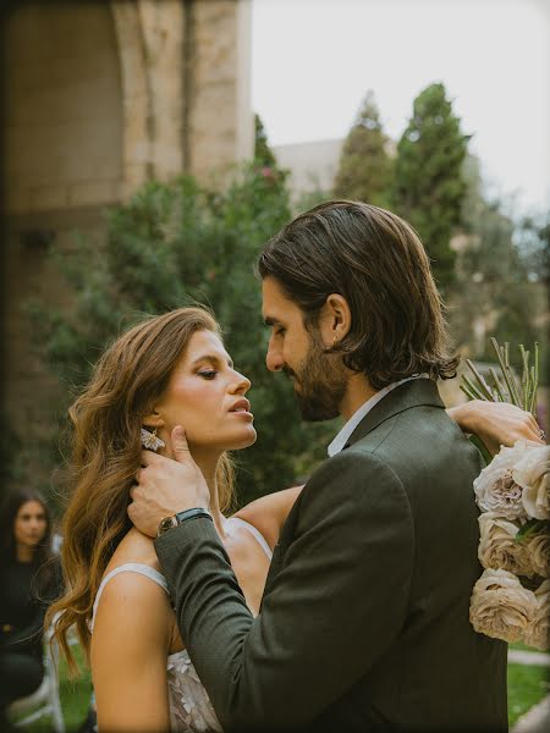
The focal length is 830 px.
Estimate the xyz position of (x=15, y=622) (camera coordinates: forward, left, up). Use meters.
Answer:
(5.54, 1.74, -1.72)

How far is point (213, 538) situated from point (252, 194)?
18.2 ft

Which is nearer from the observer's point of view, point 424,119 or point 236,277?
point 236,277

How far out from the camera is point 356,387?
204 centimetres

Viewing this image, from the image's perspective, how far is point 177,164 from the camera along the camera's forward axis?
8.63 metres

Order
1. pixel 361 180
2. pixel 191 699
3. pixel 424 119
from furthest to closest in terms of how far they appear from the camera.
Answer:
pixel 361 180 → pixel 424 119 → pixel 191 699

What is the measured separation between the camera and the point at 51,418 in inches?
314

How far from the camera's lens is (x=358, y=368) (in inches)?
78.8

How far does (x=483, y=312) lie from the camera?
19.8m

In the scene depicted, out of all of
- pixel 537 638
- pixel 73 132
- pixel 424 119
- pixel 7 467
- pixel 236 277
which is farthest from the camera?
pixel 424 119

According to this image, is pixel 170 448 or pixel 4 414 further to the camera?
pixel 4 414

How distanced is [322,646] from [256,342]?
186 inches

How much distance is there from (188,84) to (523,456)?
7.76 m

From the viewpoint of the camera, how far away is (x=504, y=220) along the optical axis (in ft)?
65.8

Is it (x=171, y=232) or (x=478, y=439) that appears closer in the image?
(x=478, y=439)

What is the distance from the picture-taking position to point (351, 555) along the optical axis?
162 cm

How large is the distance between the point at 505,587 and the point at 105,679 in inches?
40.7

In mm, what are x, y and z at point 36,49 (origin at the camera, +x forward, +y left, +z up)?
(9422, 2727, 3619)

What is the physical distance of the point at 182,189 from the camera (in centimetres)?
729

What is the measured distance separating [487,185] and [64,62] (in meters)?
13.6

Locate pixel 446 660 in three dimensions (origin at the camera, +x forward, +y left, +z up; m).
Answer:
(1.75, -0.36, -0.62)

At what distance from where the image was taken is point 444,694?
5.69 ft

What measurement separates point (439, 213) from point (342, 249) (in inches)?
495
